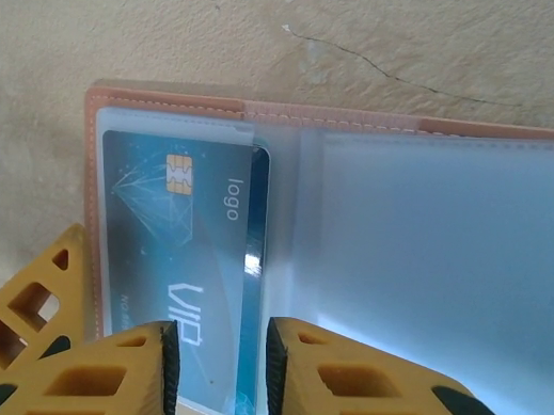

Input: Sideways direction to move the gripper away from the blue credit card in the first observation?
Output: right
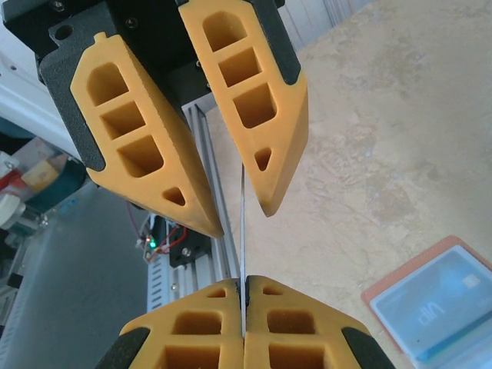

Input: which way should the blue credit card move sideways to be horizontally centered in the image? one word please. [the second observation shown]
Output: left
